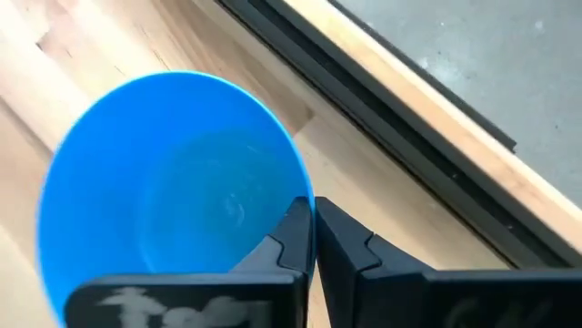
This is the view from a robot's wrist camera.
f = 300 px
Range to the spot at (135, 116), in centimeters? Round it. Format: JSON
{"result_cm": 13}
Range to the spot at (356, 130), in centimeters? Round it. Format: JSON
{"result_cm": 16}
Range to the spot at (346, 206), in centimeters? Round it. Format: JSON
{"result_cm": 15}
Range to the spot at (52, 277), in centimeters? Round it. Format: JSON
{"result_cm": 11}
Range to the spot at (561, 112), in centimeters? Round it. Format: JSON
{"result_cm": 16}
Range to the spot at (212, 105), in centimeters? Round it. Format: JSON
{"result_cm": 13}
